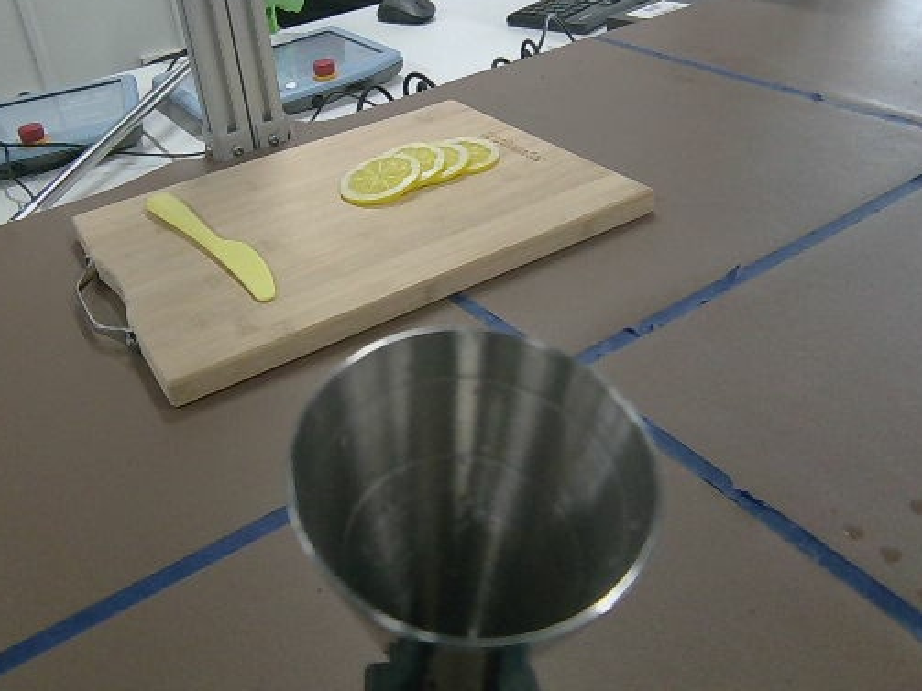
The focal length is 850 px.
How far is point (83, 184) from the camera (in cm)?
93.3
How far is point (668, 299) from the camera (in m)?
0.475
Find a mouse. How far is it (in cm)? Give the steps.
Pixel: (407, 8)
Opposite edges: (378, 8), (435, 8)
Size in the image = 435 - 378 = 57 px
Real size ≈ 9.6 cm
Distance = focal length × real size / size in the image = 850 × 9.6 / 57 = 143.2 cm
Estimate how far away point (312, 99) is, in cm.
107.2
